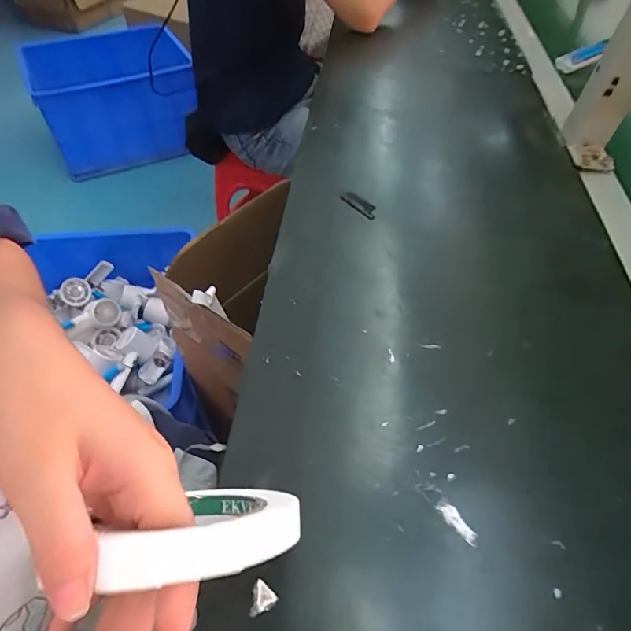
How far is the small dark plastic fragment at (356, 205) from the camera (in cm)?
43.7
